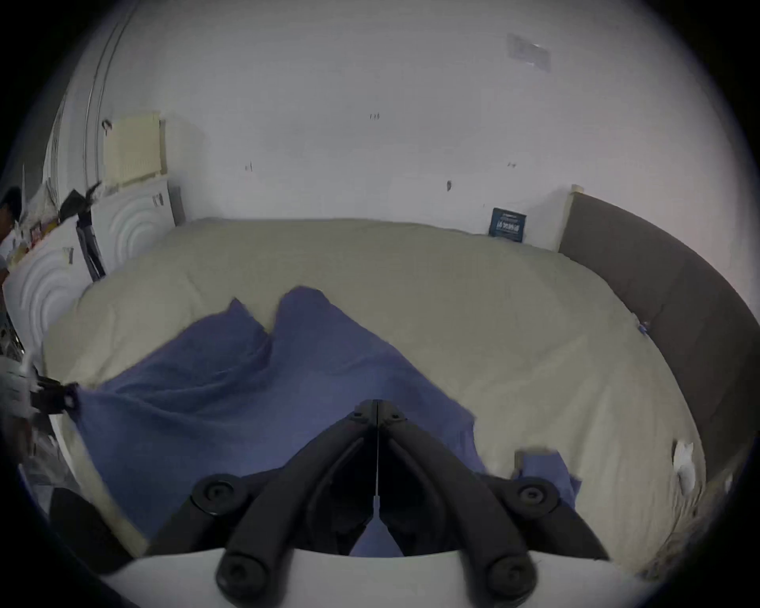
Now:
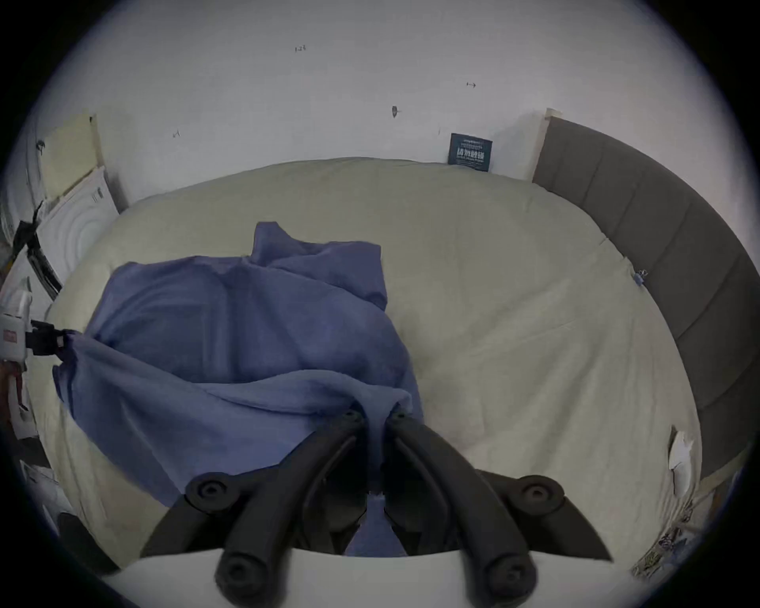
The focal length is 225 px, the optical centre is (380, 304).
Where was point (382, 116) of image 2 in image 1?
[436, 188]
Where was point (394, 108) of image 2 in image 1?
[449, 183]
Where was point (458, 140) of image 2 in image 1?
[498, 214]
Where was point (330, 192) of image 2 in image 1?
[406, 254]
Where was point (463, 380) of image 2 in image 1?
[523, 392]
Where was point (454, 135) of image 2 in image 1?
[495, 210]
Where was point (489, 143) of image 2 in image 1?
[524, 217]
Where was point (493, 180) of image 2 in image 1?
[525, 250]
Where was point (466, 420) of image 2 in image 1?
[528, 416]
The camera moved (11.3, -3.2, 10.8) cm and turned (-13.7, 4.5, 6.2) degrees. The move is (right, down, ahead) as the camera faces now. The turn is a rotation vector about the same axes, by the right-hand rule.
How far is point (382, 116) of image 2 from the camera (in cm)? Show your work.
Same point in image 1: (436, 188)
Lens distortion: too large to triangulate
Depth ≈ 63.2 cm
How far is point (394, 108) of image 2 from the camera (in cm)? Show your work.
Same point in image 1: (449, 183)
Lens distortion: too large to triangulate
Depth ≈ 60.6 cm
